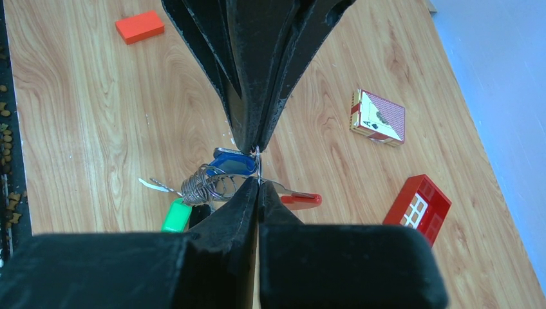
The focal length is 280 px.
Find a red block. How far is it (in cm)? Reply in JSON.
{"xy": [143, 26], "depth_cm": 33.3}
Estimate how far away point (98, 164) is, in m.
0.290
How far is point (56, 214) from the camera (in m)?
0.265
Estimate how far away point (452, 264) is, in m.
0.431
